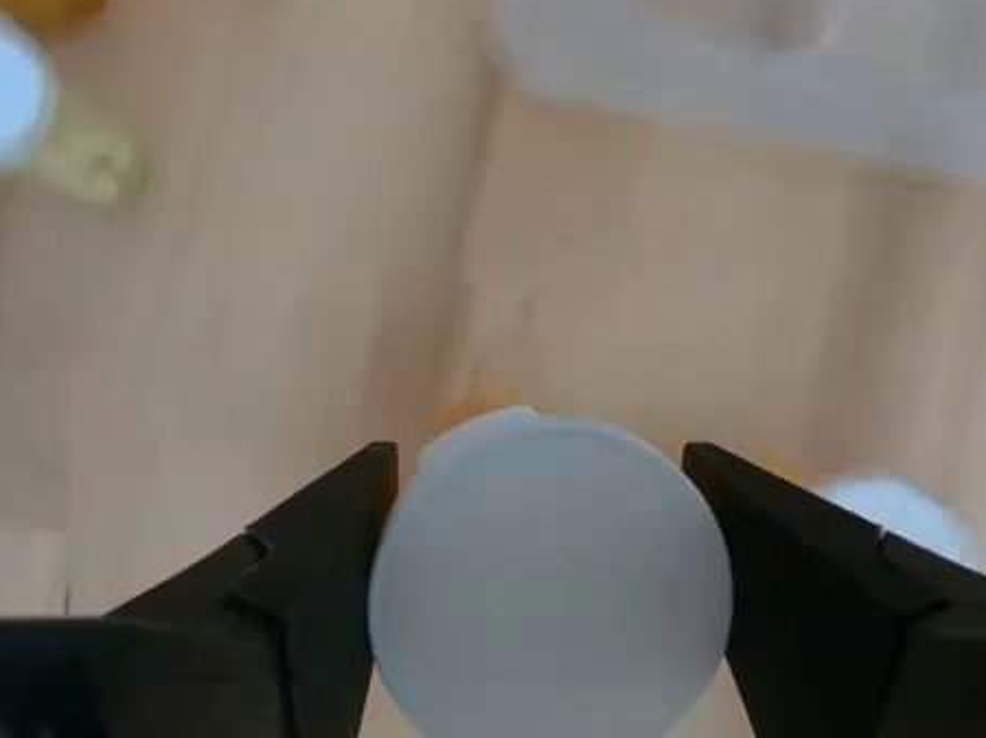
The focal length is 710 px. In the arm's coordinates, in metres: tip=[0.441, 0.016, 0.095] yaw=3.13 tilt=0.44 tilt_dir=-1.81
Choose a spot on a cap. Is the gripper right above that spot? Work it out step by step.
Cap: at (548, 574)
Spot straight below the gripper: (552, 468)
Error right in the picture ≈ -0.007 m
Error up in the picture ≈ -0.010 m
Picture right, in the arm's axes = (cos(yaw), sin(yaw)) = (cos(3.13), sin(3.13)) = (-1.000, 0.012)
Picture up, in the arm's axes = (-sin(yaw), cos(yaw)) = (-0.012, -1.000)
Move = error right × picture right + error up × picture up = -0.007 × (-1.000, 0.012) + (-0.010) × (-0.012, -1.000) = (0.007, 0.010) m
Goal = tip + move = (0.441, 0.016) + (0.007, 0.010) = (0.448, 0.026) m
Distance to move = √(0.007² + 0.010²) = 0.012 m
Lined up (within 0.02 m)? 0.012 < 0.02, so yes
